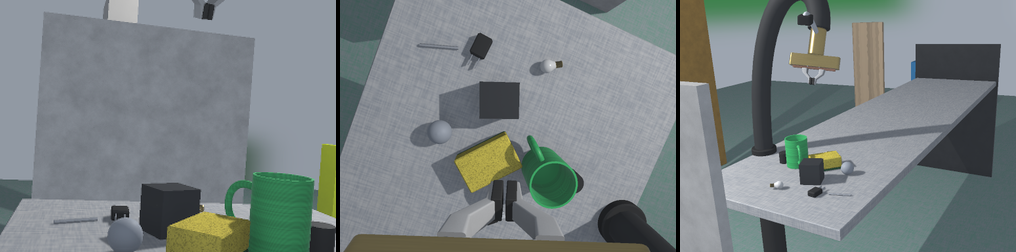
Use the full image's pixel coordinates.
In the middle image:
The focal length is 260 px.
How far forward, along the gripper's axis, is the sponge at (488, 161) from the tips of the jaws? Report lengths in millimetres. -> Approximately 210mm.
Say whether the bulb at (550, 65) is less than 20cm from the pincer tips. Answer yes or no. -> No.
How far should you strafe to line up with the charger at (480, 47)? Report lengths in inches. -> 2.2in left.
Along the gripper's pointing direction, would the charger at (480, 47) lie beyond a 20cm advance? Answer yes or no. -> Yes.
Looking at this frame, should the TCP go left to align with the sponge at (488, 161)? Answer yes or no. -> Yes.
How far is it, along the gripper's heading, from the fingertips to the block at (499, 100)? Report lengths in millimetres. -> Approximately 224mm.
